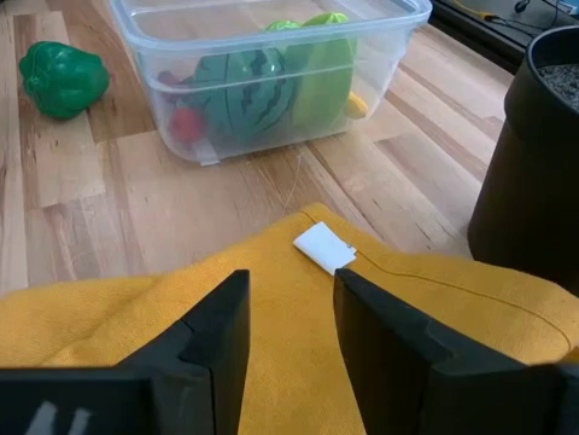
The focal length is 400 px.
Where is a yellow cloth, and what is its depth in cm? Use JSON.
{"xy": [71, 324], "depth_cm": 14.9}
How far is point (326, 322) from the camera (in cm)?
17.3
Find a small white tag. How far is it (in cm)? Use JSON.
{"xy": [317, 242], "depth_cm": 19.0}
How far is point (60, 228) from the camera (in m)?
0.207
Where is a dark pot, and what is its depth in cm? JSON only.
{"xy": [554, 225], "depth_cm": 15.5}
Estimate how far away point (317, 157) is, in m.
0.263
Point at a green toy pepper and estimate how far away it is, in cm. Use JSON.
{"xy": [65, 74], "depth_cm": 24.7}
